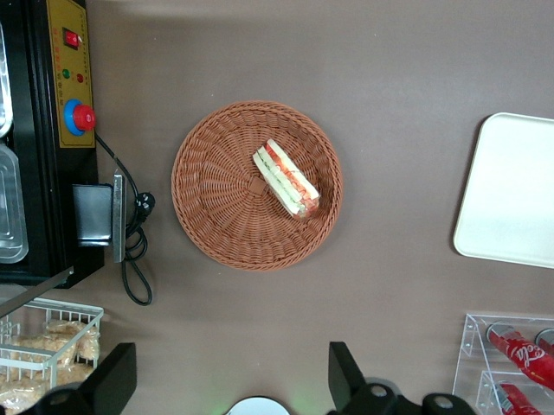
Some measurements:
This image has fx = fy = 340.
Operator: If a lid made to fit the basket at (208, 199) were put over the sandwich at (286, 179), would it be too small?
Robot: no
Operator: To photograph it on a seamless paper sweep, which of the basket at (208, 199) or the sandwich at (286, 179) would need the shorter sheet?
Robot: the sandwich
